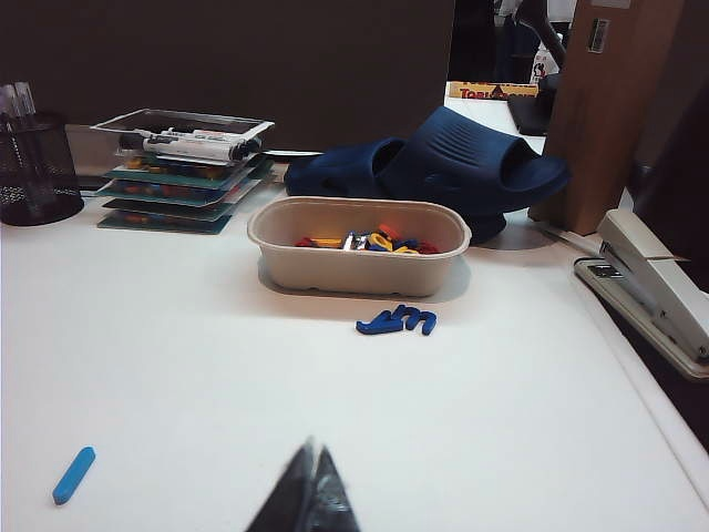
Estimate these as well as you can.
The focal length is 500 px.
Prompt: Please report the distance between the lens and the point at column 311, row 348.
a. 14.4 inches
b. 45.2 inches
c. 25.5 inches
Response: a

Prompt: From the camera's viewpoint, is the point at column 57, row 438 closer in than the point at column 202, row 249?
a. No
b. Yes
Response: b

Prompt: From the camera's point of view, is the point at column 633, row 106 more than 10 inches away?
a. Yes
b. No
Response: a

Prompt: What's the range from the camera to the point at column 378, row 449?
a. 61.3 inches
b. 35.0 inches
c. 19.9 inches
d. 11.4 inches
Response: d

